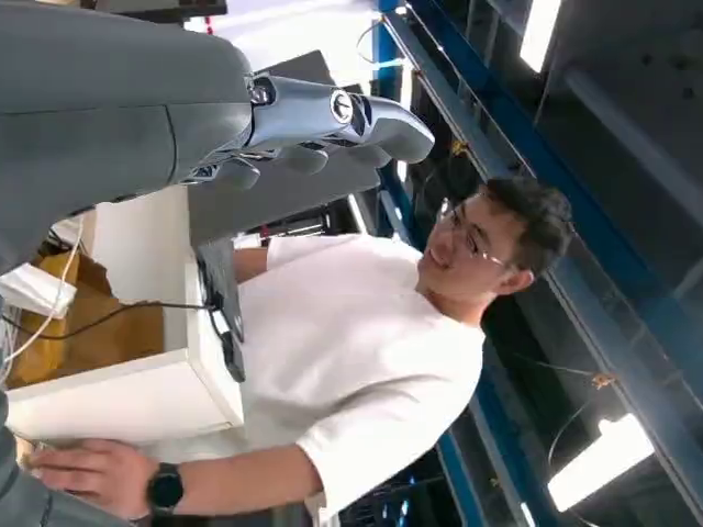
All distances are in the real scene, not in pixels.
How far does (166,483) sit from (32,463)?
0.163m

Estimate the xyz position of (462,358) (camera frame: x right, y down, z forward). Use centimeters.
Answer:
(18.1, 15.6, 80.3)

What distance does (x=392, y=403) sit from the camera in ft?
2.386

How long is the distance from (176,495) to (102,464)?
104 millimetres

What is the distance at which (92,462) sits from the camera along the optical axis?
55.7 centimetres

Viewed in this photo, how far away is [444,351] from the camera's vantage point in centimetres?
79.4

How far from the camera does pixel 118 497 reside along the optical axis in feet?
1.849

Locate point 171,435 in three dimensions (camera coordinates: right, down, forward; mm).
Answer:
(-250, 239, 640)

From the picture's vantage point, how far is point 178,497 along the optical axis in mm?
605

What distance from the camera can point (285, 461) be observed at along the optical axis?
0.664 meters

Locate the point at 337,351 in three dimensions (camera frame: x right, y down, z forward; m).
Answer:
(-0.024, 0.142, 0.771)

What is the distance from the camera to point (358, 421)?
2.304 ft

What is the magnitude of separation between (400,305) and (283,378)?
0.232 metres

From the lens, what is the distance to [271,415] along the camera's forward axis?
75.0 centimetres

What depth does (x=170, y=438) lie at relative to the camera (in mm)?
647
